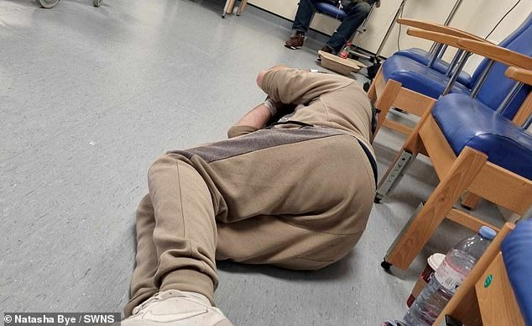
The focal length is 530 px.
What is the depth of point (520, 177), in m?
1.59
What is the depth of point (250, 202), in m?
1.44
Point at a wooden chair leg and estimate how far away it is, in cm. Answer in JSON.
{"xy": [435, 208], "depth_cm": 166.4}
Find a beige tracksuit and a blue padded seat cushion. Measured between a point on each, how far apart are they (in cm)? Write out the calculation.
Beige tracksuit: at (261, 192), depth ≈ 144.4 cm
Blue padded seat cushion: at (418, 76), depth ≈ 230.1 cm
Gap in the image plane ≈ 80.7 cm
Depth gap = 230.1 − 144.4 = 85.7 cm
Distance = √(gap in the image plane² + depth gap²) = √(80.7² + 85.7²) = 117.7 cm
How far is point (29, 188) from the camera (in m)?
1.48
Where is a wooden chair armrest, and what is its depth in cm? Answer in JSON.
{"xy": [439, 28], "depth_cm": 241.5}
